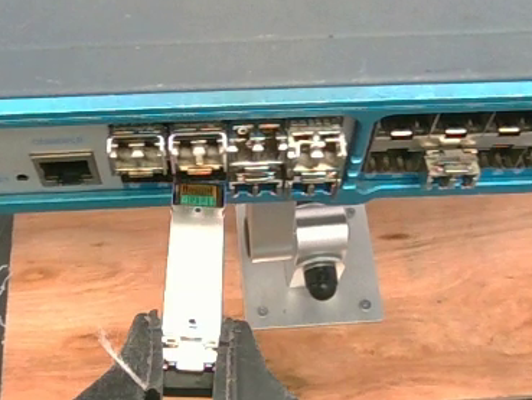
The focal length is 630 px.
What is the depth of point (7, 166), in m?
0.16
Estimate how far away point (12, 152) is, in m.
0.16
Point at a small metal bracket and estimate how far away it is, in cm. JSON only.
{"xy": [287, 237], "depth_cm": 39.8}
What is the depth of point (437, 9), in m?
0.16
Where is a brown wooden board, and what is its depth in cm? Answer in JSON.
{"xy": [492, 332], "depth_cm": 45.1}
